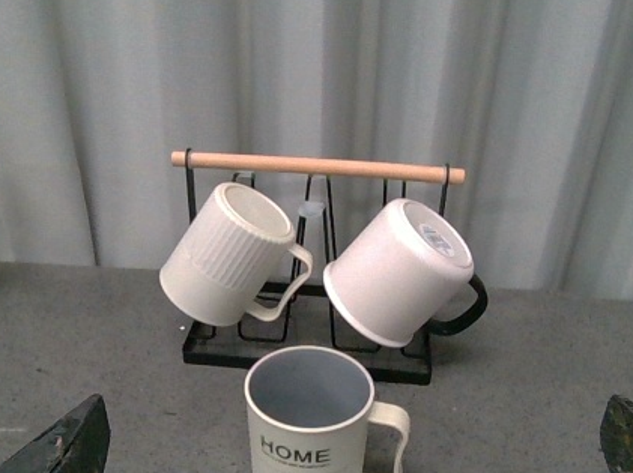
Q1. How much does the wrist need to advance for the fingertips to be even with the cup near (308, 454)?
A1. It's 18.4cm.

